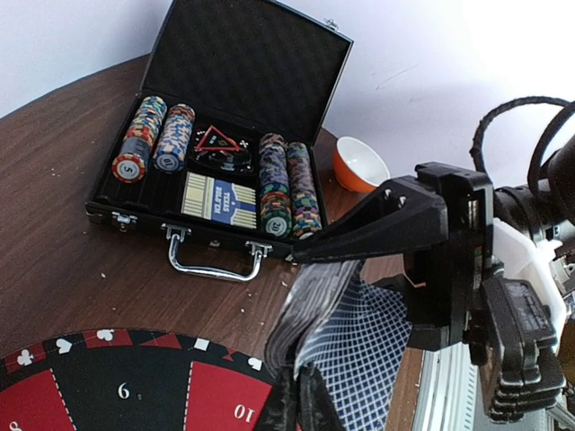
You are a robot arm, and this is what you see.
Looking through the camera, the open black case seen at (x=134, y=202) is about 28.1 centimeters away.
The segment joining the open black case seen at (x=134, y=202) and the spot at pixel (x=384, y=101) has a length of 54.1 centimeters.
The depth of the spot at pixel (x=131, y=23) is 39.6 centimeters.
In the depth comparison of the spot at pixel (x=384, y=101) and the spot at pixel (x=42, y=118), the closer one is the spot at pixel (x=42, y=118).
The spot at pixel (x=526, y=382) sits 6.1 centimeters from the camera.
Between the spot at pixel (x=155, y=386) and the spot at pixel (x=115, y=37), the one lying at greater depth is the spot at pixel (x=115, y=37).
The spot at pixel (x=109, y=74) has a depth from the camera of 40.8 centimeters.
